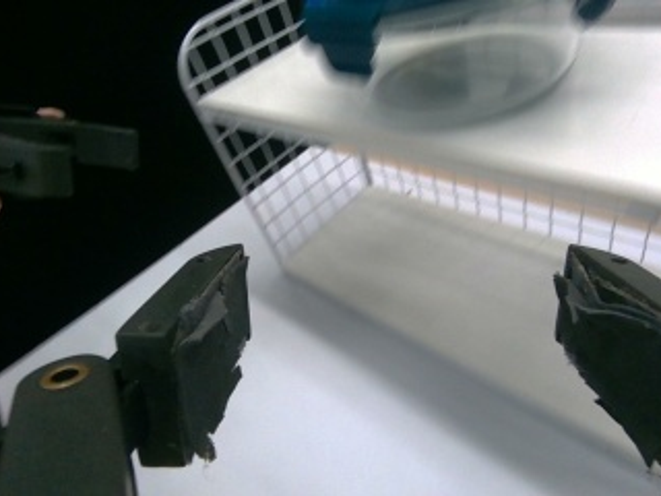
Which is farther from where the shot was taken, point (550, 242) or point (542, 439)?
point (550, 242)

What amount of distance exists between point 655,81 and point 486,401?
0.744 feet

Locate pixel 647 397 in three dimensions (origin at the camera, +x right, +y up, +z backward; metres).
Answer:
(0.052, -0.025, -0.069)

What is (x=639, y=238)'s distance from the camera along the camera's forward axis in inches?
14.15

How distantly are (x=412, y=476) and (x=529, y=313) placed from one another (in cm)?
15.3

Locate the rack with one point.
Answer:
(269, 195)

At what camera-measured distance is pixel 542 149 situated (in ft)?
0.696

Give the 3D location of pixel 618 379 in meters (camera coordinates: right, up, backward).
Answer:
(0.052, -0.023, -0.076)

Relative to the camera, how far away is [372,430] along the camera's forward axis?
327 millimetres

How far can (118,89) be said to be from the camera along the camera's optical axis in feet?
2.394

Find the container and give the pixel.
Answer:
(465,52)

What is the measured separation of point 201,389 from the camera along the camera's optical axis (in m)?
0.077

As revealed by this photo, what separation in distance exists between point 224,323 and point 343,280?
1.170 feet

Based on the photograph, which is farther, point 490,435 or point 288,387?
point 288,387

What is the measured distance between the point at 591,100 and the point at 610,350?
203 mm

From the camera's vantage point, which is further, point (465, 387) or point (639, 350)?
point (465, 387)

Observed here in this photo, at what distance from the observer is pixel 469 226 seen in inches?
17.30

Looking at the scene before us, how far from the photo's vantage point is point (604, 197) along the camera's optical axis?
0.616 ft

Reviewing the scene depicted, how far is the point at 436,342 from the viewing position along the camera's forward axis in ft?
1.188
